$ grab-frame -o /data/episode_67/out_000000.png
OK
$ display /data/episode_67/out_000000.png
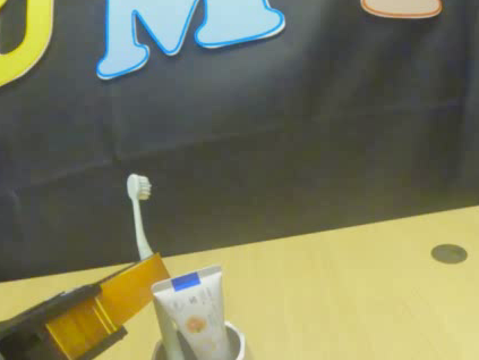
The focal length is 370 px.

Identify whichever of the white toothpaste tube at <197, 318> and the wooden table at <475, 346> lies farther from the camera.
the wooden table
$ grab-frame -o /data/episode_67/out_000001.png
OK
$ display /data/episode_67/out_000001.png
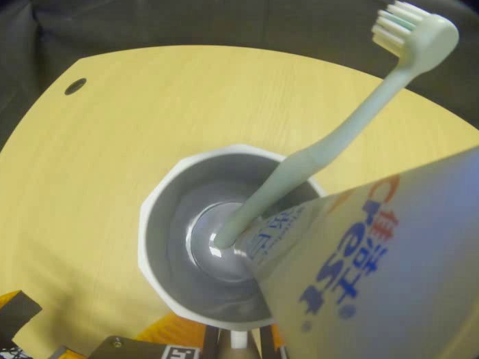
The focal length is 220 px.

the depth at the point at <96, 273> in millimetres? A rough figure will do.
182 millimeters
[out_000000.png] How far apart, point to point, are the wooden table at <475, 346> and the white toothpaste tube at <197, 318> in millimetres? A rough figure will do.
270 millimeters
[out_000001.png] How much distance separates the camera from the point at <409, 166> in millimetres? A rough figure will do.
232 millimeters
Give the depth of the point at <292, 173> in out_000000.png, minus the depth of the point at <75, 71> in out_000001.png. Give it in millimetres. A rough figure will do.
279 millimeters
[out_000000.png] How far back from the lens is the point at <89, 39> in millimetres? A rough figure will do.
643 millimeters
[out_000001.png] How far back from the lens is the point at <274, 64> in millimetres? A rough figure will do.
322 millimeters
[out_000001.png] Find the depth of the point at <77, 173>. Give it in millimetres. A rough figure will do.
235 millimeters
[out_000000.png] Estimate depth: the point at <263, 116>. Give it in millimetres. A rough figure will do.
629 millimeters
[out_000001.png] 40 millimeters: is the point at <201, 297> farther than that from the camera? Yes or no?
yes
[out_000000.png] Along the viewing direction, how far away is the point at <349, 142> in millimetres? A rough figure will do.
624 millimeters
